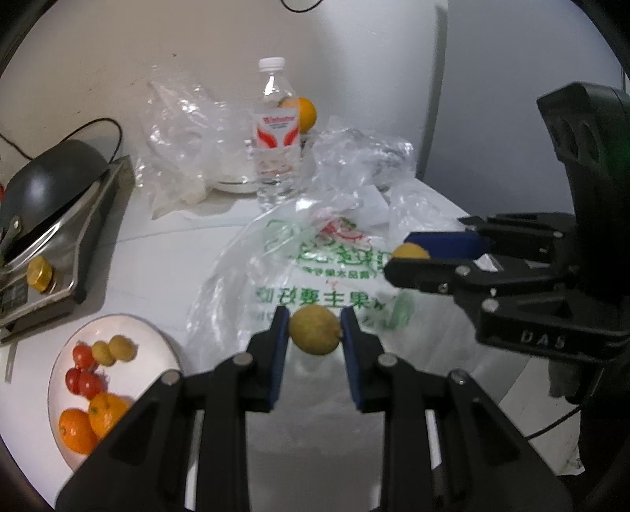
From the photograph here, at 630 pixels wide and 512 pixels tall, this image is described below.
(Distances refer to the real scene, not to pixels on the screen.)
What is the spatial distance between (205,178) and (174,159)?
7.3cm

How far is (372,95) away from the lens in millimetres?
618

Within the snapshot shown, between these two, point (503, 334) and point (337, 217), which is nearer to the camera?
point (503, 334)

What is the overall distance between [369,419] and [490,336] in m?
0.132

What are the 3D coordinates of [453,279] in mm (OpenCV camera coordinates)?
(68, 12, 101)

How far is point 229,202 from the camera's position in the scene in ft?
1.267

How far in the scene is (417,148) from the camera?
832mm

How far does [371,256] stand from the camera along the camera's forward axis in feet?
0.957

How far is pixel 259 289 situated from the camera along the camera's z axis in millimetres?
242

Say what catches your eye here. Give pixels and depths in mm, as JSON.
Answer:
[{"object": "small round yellow-brown fruit", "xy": [315, 335], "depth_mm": 104}, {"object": "white plate", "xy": [152, 355], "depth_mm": 169}, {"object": "printed plastic bag", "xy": [315, 252], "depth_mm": 284}]

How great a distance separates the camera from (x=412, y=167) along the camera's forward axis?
295 mm

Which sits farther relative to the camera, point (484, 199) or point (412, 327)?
point (484, 199)

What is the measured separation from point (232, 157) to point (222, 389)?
1.080 feet

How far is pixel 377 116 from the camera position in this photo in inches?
26.56

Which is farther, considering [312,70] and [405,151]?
[312,70]

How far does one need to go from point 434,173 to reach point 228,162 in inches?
22.30

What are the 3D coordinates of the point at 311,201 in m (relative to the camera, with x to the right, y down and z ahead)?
(-0.001, -0.061, 0.268)

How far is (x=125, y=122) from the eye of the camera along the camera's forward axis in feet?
1.244
